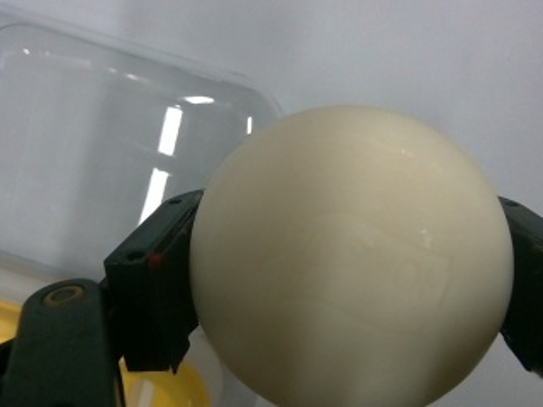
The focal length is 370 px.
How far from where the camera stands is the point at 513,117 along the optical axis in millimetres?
133

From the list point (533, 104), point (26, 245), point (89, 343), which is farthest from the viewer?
point (26, 245)

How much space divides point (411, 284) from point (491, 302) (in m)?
0.018

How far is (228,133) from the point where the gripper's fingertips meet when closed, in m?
0.063

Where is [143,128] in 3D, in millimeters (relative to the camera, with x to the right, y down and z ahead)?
(-51, -31, 154)

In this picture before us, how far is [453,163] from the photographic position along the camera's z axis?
0.068 meters

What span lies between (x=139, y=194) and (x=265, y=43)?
0.079 metres

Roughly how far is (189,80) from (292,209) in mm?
103

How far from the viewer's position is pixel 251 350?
0.072 metres

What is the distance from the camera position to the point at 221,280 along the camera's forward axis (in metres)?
0.073

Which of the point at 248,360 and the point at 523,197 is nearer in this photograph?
the point at 248,360

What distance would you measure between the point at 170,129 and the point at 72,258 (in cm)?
7.1

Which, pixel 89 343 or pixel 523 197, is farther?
pixel 523 197

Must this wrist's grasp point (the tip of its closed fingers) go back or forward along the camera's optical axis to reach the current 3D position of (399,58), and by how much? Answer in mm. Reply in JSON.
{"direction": "forward", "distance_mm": 24}

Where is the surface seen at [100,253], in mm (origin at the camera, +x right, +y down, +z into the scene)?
(-72, 21, 163)

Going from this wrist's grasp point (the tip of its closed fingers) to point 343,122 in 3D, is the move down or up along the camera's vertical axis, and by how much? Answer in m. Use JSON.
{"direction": "up", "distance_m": 0.023}

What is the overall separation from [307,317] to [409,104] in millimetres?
104

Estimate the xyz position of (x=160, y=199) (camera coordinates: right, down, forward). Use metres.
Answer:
(-0.045, -0.002, 0.156)

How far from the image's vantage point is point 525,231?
2.82 inches

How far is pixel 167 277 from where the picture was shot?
74mm

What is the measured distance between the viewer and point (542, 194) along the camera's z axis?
0.134m

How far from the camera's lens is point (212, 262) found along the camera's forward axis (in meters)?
0.074

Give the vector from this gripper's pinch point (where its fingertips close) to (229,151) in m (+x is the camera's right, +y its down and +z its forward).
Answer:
(-0.036, -0.028, 0.038)

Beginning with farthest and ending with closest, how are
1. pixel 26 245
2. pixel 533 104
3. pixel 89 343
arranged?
pixel 26 245 → pixel 533 104 → pixel 89 343

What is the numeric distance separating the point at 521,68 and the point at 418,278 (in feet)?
0.379

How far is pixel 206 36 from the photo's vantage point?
14.6 cm

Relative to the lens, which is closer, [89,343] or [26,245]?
[89,343]
